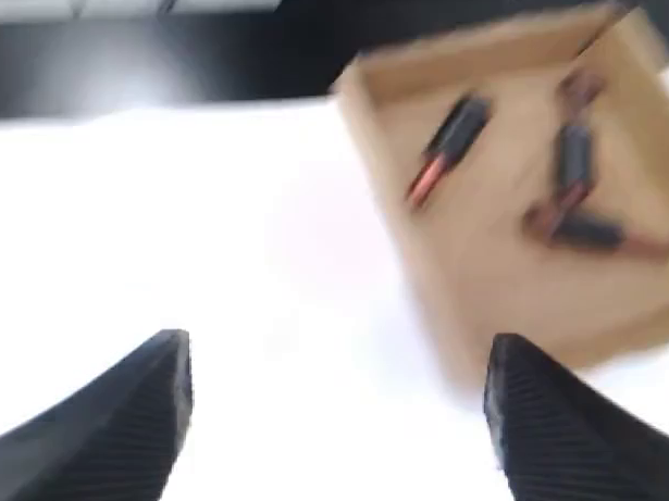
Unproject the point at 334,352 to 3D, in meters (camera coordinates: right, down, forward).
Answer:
(0.000, 0.046, 0.242)

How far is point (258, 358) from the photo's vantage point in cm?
23.8

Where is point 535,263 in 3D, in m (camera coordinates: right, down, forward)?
(0.096, 0.006, 0.259)

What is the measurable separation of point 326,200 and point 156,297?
8.9 cm

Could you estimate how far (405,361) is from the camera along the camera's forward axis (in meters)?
0.245

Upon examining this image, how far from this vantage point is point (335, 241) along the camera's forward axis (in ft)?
0.827

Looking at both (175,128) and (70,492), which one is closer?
(70,492)

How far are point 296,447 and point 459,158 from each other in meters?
0.152

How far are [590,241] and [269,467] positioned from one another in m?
0.178

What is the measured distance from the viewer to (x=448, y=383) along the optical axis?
0.804 feet

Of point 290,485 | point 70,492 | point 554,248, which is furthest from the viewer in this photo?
point 554,248

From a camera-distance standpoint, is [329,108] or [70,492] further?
[329,108]

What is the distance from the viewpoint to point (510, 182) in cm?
26.7

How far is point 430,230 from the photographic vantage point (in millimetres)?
257

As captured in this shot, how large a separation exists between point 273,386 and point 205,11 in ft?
0.627

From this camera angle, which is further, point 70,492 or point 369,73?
point 369,73

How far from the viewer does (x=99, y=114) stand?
0.254 m

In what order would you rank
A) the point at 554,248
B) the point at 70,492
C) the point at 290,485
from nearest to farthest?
1. the point at 70,492
2. the point at 290,485
3. the point at 554,248

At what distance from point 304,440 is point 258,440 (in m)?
0.019

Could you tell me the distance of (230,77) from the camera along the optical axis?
266 mm

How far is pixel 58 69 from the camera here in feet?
0.848

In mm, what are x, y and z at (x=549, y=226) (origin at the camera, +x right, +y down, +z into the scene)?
(103, -12, 257)

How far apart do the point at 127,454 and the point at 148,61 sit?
215 mm
